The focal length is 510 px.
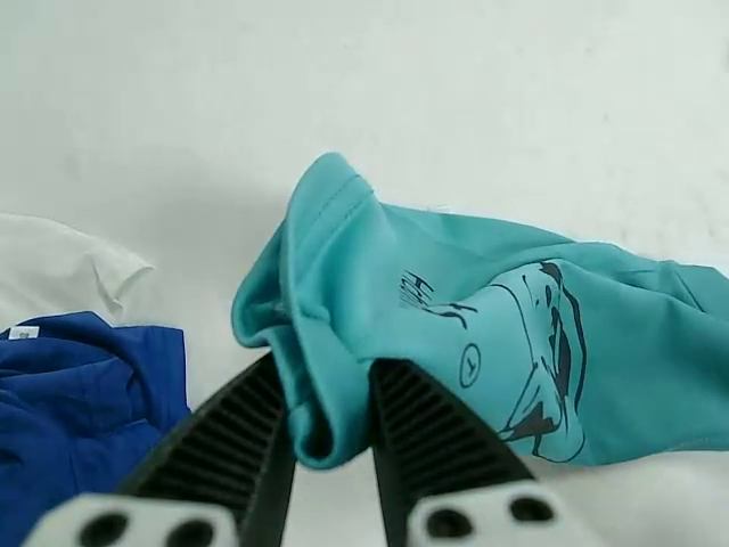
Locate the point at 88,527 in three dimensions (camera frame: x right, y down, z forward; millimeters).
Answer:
(-38, 35, 70)

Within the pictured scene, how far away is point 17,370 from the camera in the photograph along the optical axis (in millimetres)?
276

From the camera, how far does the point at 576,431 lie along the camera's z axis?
267 mm

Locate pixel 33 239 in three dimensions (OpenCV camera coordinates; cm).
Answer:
(-22.3, -2.2, 34.8)

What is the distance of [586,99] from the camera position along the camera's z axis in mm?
334

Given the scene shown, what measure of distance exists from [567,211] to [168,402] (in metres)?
0.271

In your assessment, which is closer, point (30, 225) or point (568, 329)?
point (568, 329)

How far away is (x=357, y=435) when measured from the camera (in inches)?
4.35

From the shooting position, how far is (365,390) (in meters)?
0.115

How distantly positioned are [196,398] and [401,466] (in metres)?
0.269

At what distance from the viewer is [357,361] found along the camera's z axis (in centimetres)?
11.9

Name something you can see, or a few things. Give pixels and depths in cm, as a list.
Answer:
- teal printed cotton shirt [638, 342]: 27.2 cm

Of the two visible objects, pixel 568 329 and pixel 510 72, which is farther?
pixel 510 72

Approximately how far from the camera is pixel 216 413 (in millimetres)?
98

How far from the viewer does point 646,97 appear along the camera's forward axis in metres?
0.330

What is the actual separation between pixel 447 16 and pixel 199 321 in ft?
0.870

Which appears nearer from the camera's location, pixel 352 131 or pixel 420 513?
pixel 420 513

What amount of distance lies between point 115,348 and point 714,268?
13.86 inches
